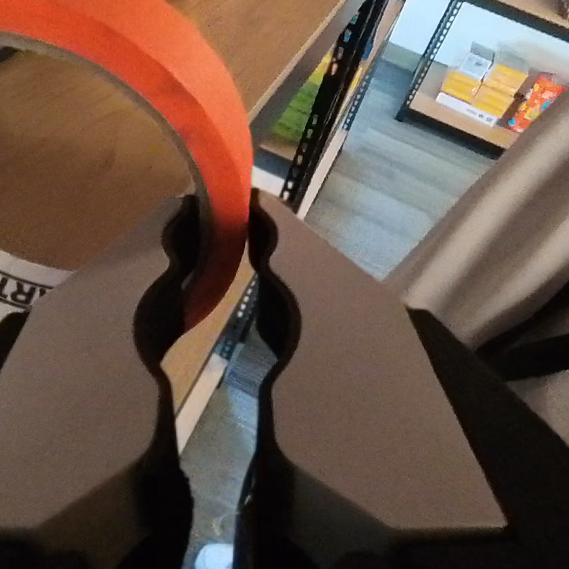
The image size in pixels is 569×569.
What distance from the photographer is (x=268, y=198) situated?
12.7 cm

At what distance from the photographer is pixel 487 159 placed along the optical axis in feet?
9.432

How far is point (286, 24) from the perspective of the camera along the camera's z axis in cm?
48.8

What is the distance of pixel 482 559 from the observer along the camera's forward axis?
6.5 cm

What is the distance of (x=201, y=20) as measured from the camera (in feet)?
1.477

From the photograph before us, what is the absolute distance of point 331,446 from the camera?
75mm

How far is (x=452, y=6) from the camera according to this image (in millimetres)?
2532

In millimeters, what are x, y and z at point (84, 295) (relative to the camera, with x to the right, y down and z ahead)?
(-35, 2, 96)

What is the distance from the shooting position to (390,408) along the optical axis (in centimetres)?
8.1

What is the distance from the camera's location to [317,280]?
0.103 metres
